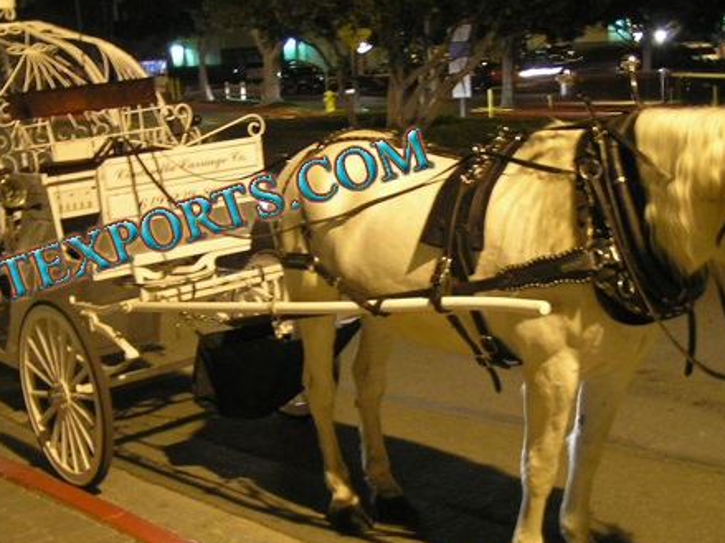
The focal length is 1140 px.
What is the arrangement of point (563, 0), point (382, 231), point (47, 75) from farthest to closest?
point (563, 0) > point (47, 75) > point (382, 231)

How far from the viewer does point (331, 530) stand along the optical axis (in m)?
5.73

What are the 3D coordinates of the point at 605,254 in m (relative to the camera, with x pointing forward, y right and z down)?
(4.22, 0.89, -0.06)

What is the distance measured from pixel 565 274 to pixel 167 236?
299 centimetres

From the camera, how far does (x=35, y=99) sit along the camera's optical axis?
7.07 metres

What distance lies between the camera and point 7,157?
7946mm

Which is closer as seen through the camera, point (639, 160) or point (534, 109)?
point (639, 160)

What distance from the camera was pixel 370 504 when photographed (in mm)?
5905

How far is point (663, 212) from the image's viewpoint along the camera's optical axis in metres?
4.13

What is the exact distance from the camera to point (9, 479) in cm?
642

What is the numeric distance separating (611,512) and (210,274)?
2626 millimetres

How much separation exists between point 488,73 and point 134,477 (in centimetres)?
4080

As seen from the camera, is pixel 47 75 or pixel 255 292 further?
pixel 47 75

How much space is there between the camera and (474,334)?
485cm

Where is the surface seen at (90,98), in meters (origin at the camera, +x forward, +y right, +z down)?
(7.21, -1.72, -1.09)

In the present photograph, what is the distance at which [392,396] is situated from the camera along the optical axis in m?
7.90

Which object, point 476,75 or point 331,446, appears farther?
point 476,75

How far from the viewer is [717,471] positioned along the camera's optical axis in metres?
6.09

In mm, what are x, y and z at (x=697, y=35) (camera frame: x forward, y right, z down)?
(48165, 14031, -9882)

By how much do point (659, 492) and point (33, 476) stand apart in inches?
135

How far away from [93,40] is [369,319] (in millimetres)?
3609

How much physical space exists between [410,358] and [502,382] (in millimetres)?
1004

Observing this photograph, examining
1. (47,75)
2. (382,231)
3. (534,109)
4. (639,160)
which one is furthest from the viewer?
(534,109)
